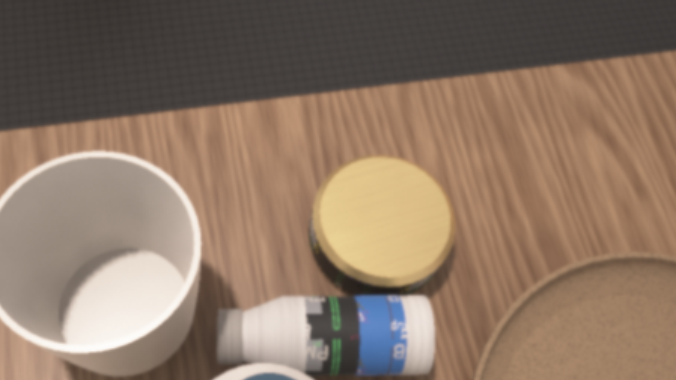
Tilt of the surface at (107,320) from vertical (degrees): 90
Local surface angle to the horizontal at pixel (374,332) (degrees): 11
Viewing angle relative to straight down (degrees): 28
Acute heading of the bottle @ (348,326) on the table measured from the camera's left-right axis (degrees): 3
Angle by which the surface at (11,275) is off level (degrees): 85
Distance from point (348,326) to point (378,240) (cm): 6
